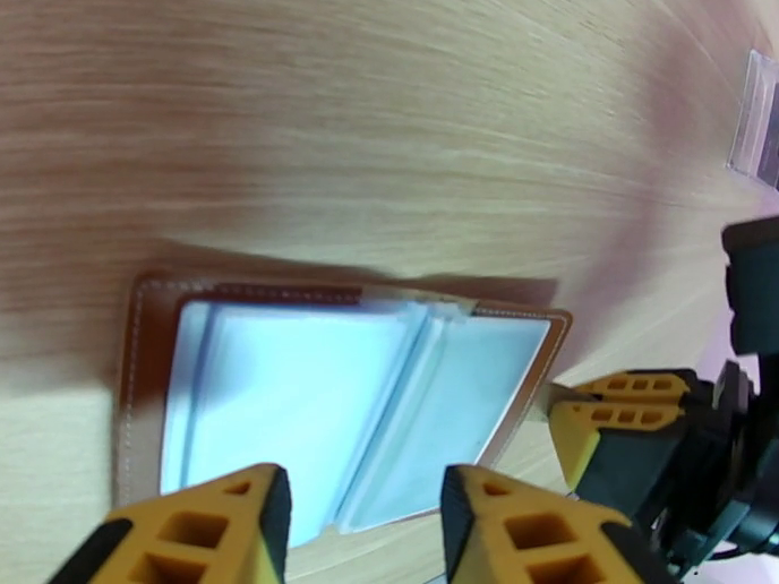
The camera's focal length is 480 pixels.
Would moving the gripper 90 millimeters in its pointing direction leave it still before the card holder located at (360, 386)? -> no
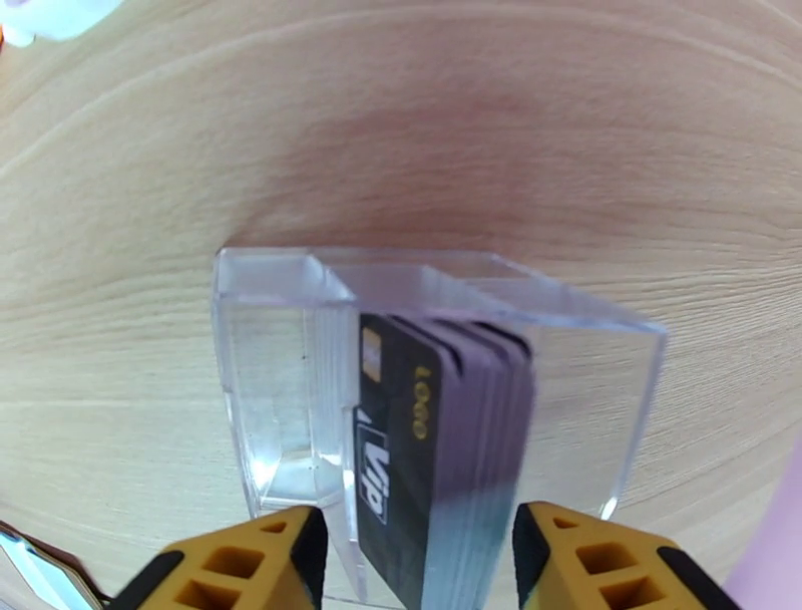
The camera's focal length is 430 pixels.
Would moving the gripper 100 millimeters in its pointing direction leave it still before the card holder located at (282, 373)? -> no
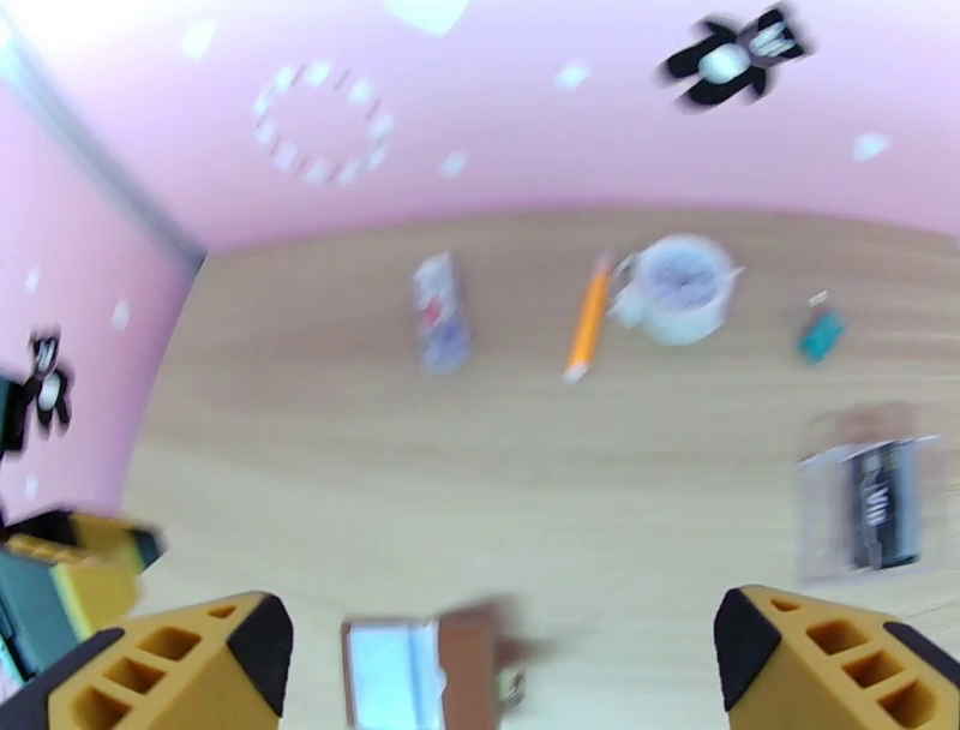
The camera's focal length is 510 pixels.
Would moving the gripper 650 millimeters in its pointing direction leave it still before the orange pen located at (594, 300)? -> no
